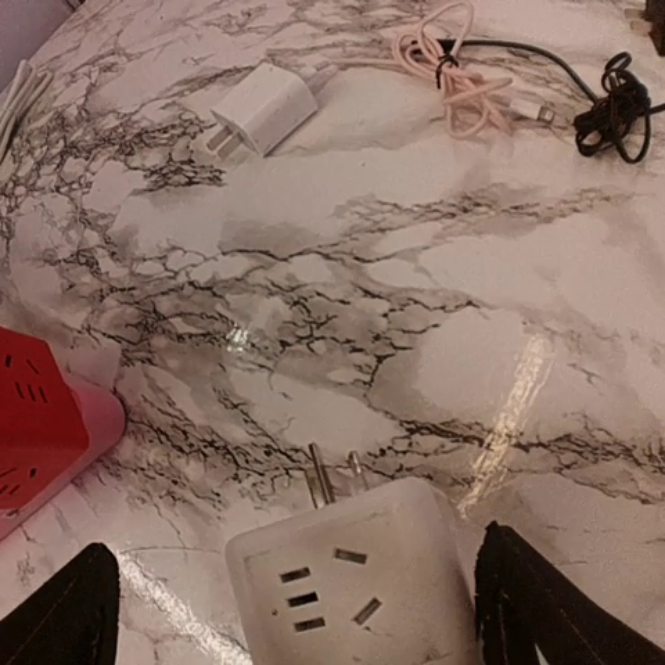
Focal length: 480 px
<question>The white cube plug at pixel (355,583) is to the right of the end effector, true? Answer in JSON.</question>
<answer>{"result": true}</answer>
